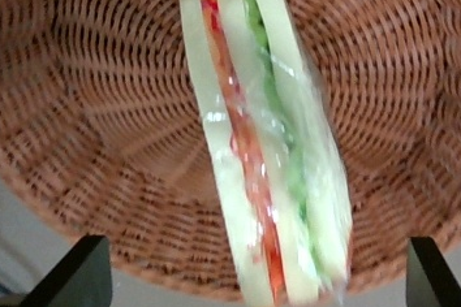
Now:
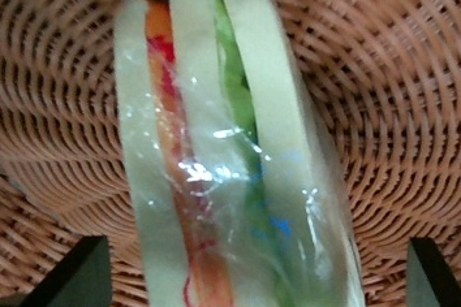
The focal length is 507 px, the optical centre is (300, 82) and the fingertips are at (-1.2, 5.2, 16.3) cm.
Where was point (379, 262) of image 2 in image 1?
[361, 179]
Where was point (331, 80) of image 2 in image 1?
[314, 29]
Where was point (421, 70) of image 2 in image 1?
[372, 21]
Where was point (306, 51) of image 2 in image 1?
[297, 10]
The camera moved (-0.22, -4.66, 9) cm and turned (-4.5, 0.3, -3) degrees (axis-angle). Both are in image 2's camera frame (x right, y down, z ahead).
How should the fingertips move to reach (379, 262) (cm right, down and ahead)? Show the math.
Match in image 1: (361, 179)
Lens distortion: small
With the camera's turn undone = (361, 179) rotated by (4.5, -0.3, 3) degrees = (354, 141)
Shift in y = 141 − 262 = -121 px
Pixels from centre = 141 − 82 = 59 px
Depth = (focal length × move down − pixels from centre × move ahead) / shift = (507 × (-4.66) − 59 × 9) / (-121) = (-2362.62 − 531) / (-121) = -2893.62 / (-121) = 23.9 cm
Right of the camera = (x − centre x) × depth / focal length = (379 − 300) × 23.9 / 507 = 3.7 cm
Down from the camera = (y − centre y) × depth / focal length = (262 − 82) × 23.9 / 507 = 8.5 cm
Offset = (right, down, depth) − fingertips = (3.7, 8.5, 23.9) − (-1.2, 5.2, 16.3) = (4.9, 3.3, 7.6) cm
Would the fingertips close on that exact spot? no
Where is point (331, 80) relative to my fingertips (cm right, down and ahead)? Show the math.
Match in image 1: (314, 29)
Lens distortion: small
With the camera's turn undone = (314, 29) rotated by (4.5, -0.3, 3) degrees = (315, -11)
Shift in y = -11 − 80 = -91 px
Pixels from centre = -11 − 82 = -93 px
Depth = (focal length × move down − pixels from centre × move ahead) / shift = (507 × (-4.66) − (-93) × 9) / (-91) = (-2362.62 − (-837)) / (-91) = -1525.62 / (-91) = 16.8 cm
Right of the camera = (x − centre x) × depth / focal length = (331 − 300) × 16.8 / 507 = 1.0 cm
Down from the camera = (y − centre y) × depth / focal length = (80 − 82) × 16.8 / 507 = -0.1 cm
Offset = (right, down, depth) − fingertips = (1.0, -0.1, 16.8) − (-1.2, 5.2, 16.3) = (2.2, -5.3, 0.5) cm
Would the fingertips close on that exact spot? no
